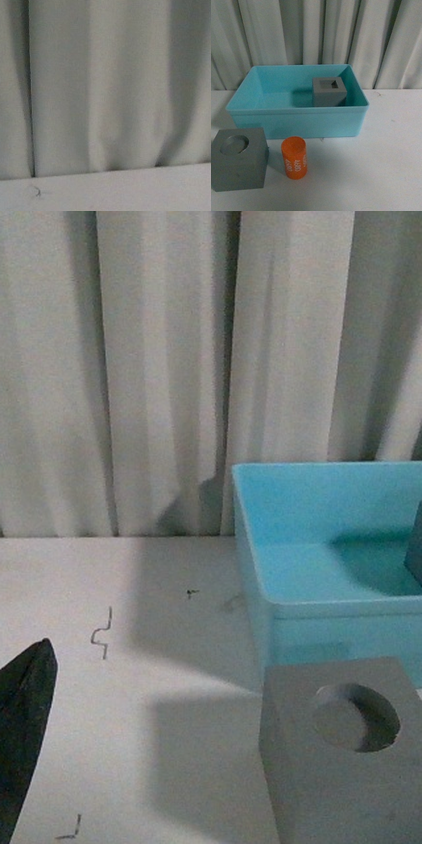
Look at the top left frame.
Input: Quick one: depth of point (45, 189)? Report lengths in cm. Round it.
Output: Close to 55 centimetres.
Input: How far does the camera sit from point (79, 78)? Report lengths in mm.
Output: I'd say 501 millimetres.
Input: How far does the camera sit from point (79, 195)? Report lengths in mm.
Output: Roughly 546 millimetres from the viewpoint.
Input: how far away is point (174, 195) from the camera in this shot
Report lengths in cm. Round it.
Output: It's about 55 centimetres away.
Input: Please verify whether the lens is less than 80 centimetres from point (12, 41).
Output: yes
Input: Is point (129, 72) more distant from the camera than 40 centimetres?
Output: yes
